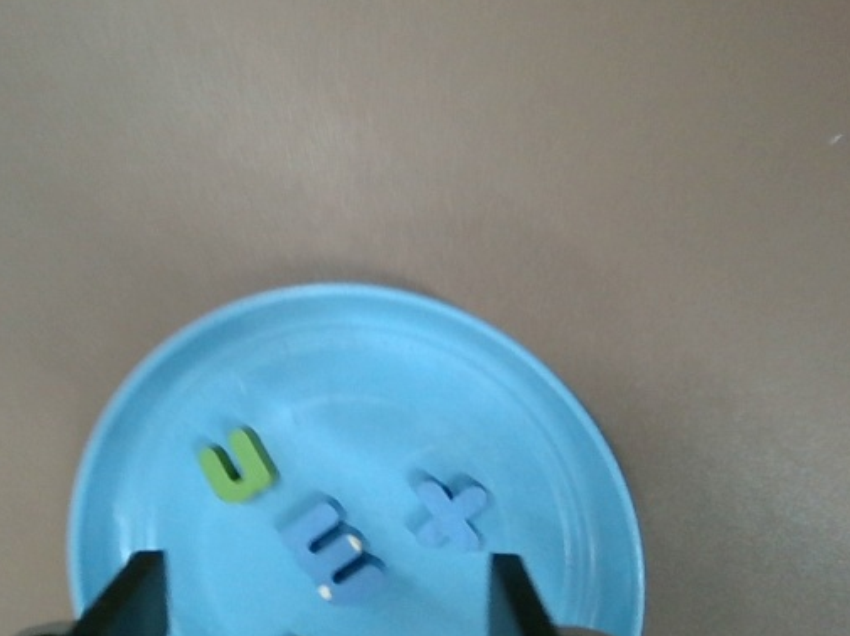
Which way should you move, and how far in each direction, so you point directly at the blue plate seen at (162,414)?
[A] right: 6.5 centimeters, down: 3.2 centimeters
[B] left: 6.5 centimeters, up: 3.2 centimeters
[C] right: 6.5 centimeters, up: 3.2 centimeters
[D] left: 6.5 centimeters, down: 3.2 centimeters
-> [B]
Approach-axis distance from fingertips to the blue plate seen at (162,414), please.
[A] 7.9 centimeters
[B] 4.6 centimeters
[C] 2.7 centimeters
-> [A]
